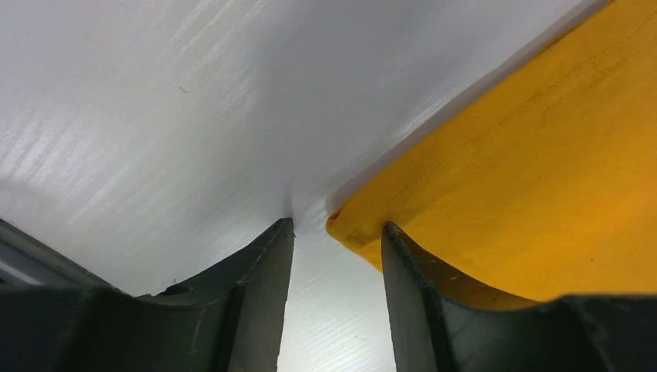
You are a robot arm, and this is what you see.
Tell me the distance from the viewpoint to the surface at 367,44. Give it in cm.
11.3 centimetres.

I need the actual distance from the surface at 411,169 to the surface at 367,44, not the on-screen one. Give it in cm.
5.2 centimetres.

Where along the depth axis is the surface at 231,208, counting from the camera? Give it in cm.
14.6 centimetres.

For the log: distance between the surface at 231,208 and the surface at 88,145? Give it in cm.
6.0 centimetres.

I'd like to know the distance between the surface at 417,126 and the surface at 583,260. Give it in cm.
11.2 centimetres.

For this image, is the surface at 417,126 less than 9.8 centimetres away from the camera? Reply YES or NO.
NO.

What's the distance to the surface at 411,169 from the camera position? Give it in cm.
13.7 centimetres.

Relative to the camera, is the surface at 583,260 farther off than the surface at 88,145? Reply YES or NO.
YES.

